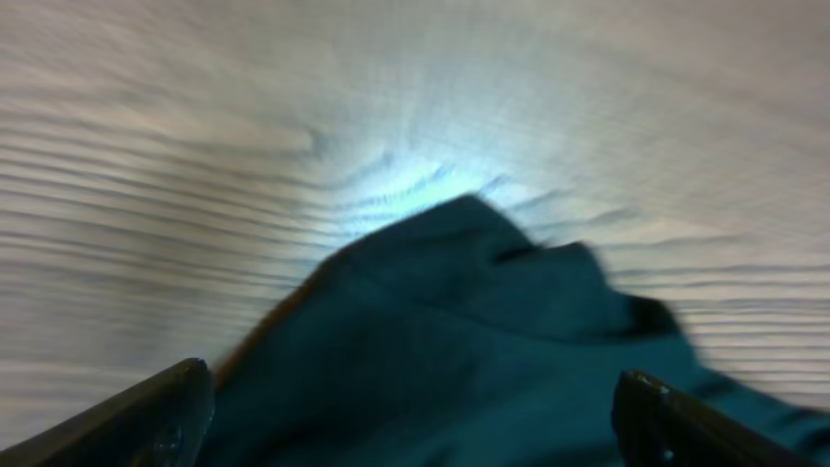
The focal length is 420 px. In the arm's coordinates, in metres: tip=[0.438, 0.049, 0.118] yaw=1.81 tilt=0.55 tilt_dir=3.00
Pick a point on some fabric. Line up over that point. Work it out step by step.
Fabric: at (454, 348)
Going straight down, the gripper lands at: (361, 314)
Error right in the picture ≈ 0.049 m
Error up in the picture ≈ -0.019 m
Picture right, in the arm's axes = (cos(yaw), sin(yaw)) = (cos(1.81), sin(1.81)) = (-0.237, 0.972)
Picture up, in the arm's axes = (-sin(yaw), cos(yaw)) = (-0.972, -0.237)
Move = error right × picture right + error up × picture up = 0.049 × (-0.237, 0.972) + (-0.019) × (-0.972, -0.237) = (0.007, 0.052) m
New position = tip + move = (0.438, 0.049) + (0.007, 0.052) = (0.445, 0.101) m
Distance to move = √(0.007² + 0.052²) = 0.052 m
Already lined up (within 0.02 m)? 0.052 ≥ 0.02, so no
